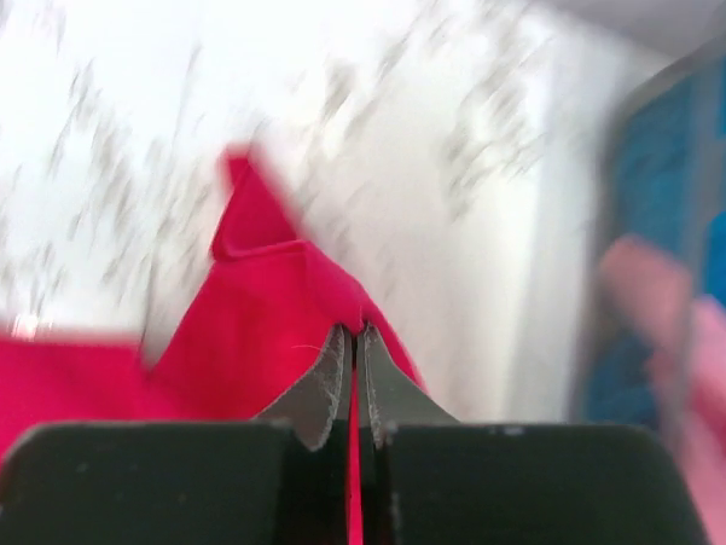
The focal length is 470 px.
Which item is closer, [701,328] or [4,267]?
[4,267]

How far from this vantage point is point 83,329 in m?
0.21

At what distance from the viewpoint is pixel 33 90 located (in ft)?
0.66

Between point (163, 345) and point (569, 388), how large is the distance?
0.772 feet

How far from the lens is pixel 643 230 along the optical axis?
273mm

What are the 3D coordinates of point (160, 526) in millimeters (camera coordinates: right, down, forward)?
(-13, 16, 30)

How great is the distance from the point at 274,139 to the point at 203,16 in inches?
2.58

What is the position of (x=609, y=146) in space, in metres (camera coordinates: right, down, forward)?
(0.158, -0.081, 0.301)

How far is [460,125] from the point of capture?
0.873ft

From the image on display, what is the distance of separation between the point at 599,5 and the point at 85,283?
32.5 centimetres

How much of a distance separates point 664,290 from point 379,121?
180 mm

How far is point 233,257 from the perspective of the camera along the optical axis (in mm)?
219

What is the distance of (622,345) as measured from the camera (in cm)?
28.0

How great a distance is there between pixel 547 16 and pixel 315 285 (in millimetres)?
222

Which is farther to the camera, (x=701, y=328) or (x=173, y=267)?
(x=701, y=328)

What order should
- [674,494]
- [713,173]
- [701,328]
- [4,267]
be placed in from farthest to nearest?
[701,328]
[713,173]
[4,267]
[674,494]

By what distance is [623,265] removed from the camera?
0.913 feet

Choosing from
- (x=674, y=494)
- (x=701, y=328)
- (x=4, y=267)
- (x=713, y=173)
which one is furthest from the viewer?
(x=701, y=328)

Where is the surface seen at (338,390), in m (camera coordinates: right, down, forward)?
(-0.005, 0.023, 0.093)

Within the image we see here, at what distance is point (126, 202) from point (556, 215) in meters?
0.24

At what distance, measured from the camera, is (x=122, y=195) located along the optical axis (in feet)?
0.69

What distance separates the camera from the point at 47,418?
0.20 meters

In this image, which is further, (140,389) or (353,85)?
(353,85)
